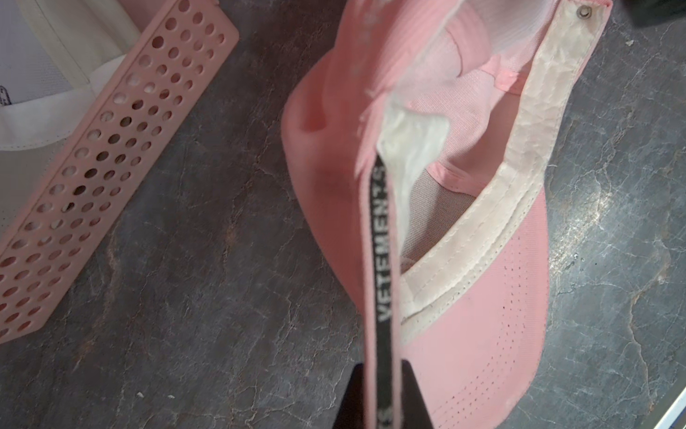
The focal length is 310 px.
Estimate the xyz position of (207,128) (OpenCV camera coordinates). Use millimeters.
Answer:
(-118, -74, 298)

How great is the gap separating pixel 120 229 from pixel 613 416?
44.8 centimetres

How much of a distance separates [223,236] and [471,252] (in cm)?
21.9

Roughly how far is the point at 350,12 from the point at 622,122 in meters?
0.277

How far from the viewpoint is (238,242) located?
29.4 cm

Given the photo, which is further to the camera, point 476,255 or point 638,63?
point 638,63

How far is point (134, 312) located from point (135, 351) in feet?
0.108

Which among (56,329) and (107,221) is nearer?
(107,221)

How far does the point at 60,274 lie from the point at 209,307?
0.122 meters

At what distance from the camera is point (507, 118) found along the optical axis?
18.1 cm

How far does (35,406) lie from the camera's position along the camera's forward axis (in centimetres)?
33.5

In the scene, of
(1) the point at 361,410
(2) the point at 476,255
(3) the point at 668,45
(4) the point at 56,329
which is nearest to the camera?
(1) the point at 361,410

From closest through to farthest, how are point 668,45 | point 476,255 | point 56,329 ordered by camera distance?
1. point 476,255
2. point 668,45
3. point 56,329

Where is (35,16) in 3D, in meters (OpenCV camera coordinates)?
(-0.202, -0.125, 0.232)

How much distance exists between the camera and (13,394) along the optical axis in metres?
0.339

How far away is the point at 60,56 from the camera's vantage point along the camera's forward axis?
24.5 centimetres

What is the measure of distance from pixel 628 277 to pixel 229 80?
374 millimetres

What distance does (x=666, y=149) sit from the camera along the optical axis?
223 millimetres

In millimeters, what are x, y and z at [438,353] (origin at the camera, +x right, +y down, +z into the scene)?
(49, 65, 157)

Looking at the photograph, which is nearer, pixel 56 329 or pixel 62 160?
pixel 62 160

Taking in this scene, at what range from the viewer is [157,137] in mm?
287

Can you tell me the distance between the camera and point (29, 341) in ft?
1.098

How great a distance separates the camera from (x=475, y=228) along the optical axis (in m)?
0.162
